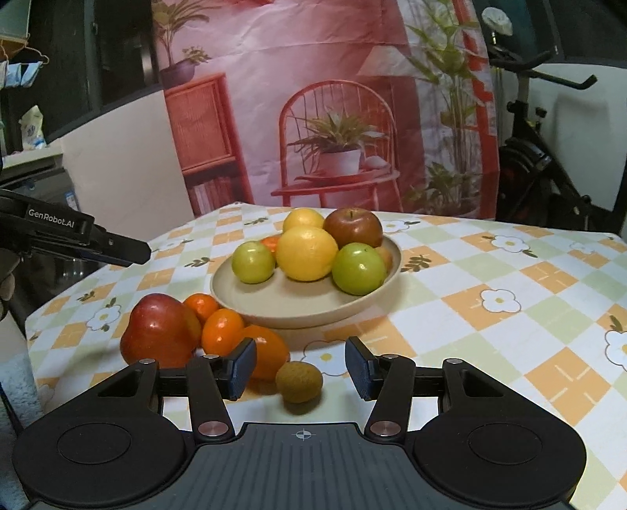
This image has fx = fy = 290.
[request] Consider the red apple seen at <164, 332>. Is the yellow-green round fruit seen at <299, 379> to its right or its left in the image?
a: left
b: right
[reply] b
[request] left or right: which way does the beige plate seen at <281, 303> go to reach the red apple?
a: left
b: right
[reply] a
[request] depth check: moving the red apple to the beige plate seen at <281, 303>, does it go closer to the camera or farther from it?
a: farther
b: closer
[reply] a
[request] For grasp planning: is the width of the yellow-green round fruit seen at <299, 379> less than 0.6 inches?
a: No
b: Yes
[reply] a
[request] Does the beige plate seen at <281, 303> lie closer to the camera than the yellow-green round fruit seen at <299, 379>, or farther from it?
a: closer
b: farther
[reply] b
